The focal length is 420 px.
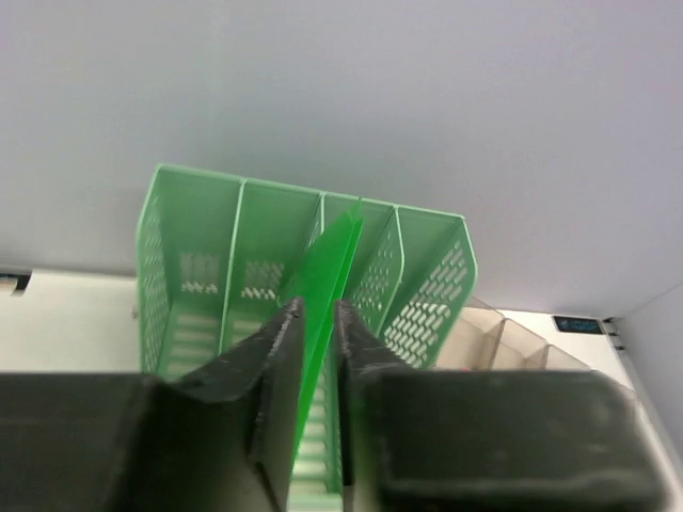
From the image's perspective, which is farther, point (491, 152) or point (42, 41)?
point (491, 152)

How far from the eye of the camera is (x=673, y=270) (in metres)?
0.711

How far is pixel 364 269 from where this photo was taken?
507 millimetres

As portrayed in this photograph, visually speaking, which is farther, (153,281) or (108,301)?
(108,301)

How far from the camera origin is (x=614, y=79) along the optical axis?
406 mm

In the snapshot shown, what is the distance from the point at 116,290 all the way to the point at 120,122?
283 mm

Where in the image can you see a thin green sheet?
(329,256)

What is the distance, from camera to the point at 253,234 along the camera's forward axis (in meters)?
0.469

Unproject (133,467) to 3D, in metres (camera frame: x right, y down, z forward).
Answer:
(-0.016, 0.017, 0.034)

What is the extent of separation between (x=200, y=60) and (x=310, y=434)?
454 millimetres

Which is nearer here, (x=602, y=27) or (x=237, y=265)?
(x=602, y=27)

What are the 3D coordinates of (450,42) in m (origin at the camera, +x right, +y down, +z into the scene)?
(0.103, -0.191, 0.365)

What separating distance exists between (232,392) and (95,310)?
1.960 feet

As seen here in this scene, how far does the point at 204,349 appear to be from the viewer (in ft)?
1.902

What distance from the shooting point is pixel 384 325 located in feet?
2.059

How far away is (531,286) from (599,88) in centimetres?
38.7

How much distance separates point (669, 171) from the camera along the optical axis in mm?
513

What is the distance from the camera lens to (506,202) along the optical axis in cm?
54.0
